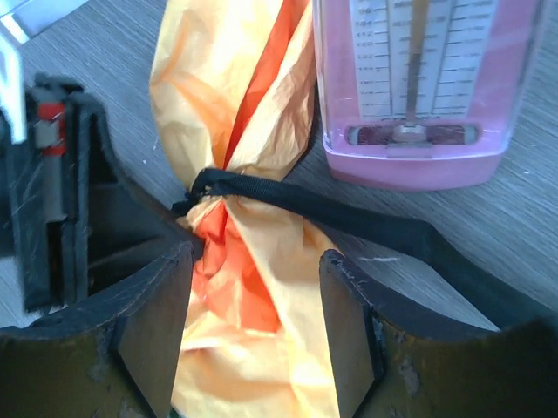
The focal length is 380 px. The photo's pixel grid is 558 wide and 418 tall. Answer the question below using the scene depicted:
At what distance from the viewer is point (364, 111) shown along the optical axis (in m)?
0.161

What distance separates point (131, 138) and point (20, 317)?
0.199 metres

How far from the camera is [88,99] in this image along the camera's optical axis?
0.491 feet

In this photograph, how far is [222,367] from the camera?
8.13 inches

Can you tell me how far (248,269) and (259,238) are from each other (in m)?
0.021

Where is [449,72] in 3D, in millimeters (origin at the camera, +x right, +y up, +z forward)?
(55, 44, 125)

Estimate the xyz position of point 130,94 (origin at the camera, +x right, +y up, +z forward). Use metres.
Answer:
(-0.121, 0.093, 0.300)

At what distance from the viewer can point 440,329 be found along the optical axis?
6.7 centimetres

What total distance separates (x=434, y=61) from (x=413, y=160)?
62mm

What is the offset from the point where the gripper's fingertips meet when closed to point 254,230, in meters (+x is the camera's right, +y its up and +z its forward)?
(-0.004, 0.005, 0.062)

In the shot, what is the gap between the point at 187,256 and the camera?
5.22 inches

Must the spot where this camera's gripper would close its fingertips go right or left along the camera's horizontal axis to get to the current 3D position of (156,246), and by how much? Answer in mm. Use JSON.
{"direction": "left", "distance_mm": 58}

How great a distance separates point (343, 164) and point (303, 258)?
0.190 ft

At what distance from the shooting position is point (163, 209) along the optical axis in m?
0.210

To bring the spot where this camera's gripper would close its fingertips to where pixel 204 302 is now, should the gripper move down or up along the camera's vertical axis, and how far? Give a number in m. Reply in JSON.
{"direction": "down", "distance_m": 0.037}

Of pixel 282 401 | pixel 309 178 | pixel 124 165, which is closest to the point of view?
pixel 282 401

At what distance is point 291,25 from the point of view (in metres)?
0.209

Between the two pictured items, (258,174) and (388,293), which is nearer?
(388,293)

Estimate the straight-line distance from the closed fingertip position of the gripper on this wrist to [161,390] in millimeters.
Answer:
62

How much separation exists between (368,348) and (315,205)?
14.8 centimetres

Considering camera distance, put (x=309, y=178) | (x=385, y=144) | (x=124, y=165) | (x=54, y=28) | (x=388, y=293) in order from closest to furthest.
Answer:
1. (x=388, y=293)
2. (x=385, y=144)
3. (x=309, y=178)
4. (x=124, y=165)
5. (x=54, y=28)

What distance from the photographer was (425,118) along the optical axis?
16.2 cm

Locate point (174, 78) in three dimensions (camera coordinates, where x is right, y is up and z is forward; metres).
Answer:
(-0.059, 0.074, 0.211)

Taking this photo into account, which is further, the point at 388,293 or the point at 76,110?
the point at 76,110

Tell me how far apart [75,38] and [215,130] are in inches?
8.04

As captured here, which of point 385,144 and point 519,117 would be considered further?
point 519,117

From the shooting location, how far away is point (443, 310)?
0.230 meters
